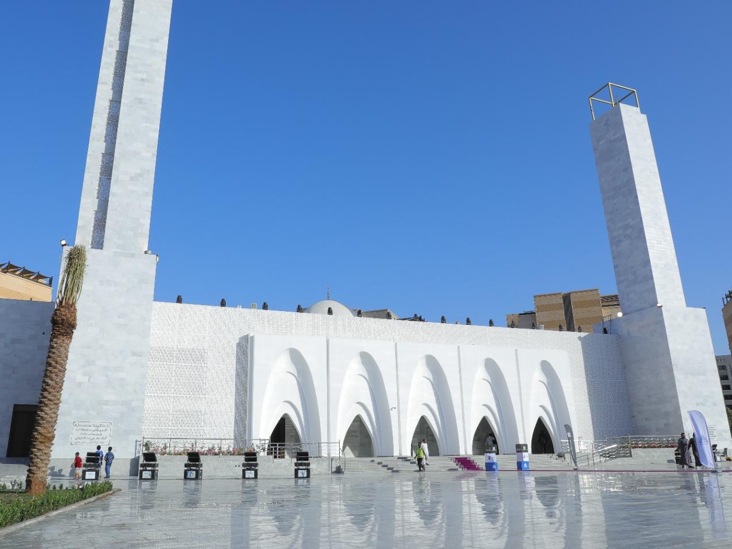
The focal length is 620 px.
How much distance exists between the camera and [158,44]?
27.3 meters

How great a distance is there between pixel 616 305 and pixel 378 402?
44120 millimetres

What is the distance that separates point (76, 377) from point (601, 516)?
65.2 ft

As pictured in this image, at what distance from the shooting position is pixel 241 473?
2132cm

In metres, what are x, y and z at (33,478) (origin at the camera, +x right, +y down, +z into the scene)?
(-7.35, 4.52, 13.31)

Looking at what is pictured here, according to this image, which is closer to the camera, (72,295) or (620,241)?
(72,295)

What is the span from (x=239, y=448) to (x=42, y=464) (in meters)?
12.3

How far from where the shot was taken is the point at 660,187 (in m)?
36.4

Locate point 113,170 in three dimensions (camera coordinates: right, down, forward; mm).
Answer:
(-10470, -4297, 25097)

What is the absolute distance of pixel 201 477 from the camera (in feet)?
68.6

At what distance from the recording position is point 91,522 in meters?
8.43

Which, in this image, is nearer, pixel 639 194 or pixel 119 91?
pixel 119 91

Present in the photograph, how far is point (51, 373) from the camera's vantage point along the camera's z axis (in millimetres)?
14651

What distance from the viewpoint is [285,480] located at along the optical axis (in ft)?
65.5

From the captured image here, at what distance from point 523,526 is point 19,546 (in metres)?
5.53

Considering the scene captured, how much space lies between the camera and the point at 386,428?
29.2 meters

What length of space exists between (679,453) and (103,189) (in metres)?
26.0

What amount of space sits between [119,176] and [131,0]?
29.9 feet

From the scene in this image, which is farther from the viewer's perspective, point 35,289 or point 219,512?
point 35,289

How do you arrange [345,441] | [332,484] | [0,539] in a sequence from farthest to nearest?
[345,441] > [332,484] > [0,539]

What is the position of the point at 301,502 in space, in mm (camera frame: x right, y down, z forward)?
(-1186, 4189, 11264)

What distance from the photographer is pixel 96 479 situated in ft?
62.5

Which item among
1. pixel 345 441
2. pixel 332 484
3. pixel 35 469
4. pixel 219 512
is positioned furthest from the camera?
pixel 345 441
